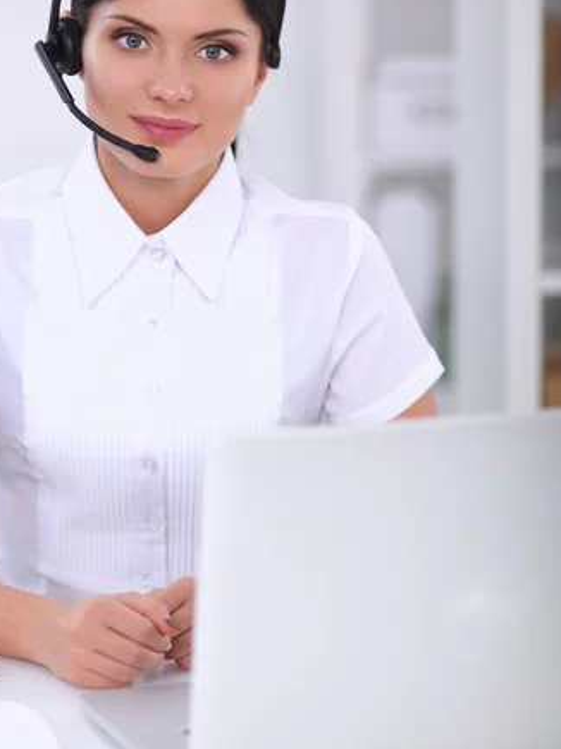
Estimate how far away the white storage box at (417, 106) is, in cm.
365.7
